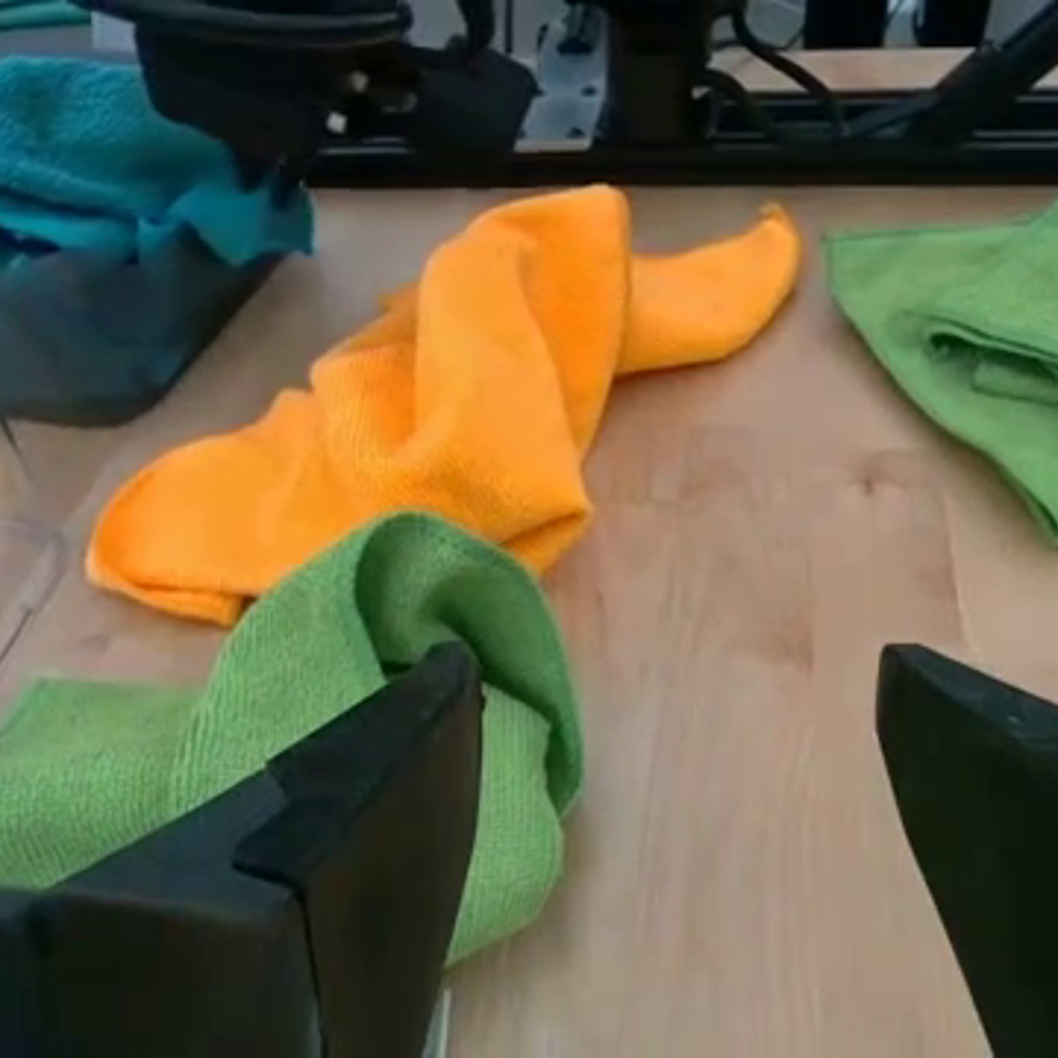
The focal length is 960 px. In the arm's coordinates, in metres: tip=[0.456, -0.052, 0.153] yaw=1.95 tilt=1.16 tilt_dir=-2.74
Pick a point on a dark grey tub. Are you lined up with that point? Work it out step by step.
Dark grey tub: pixel (86, 310)
Going straight down, the gripper lands: below the image
Gap right in the image ≈ -0.210 m
Gap up in the image ≈ 0.257 m
Image right, in the arm's axes = (cos(yaw), sin(yaw)) = (cos(1.95), sin(1.95)) = (-0.370, 0.929)
Image up, in the arm's axes = (-sin(yaw), cos(yaw)) = (-0.929, -0.370)
Move = gap right · image right + gap up · image up = -0.210 · (-0.370, 0.929) + 0.257 · (-0.929, -0.370) = (-0.161, -0.290) m
New position = tip + move = (0.456, -0.052) + (-0.161, -0.290) = (0.295, -0.342) m
Length of the move = √((-0.161)² + (-0.290)²) = 0.332 m
Lined up (within 0.02 m)? 0.332 ≥ 0.02, so no
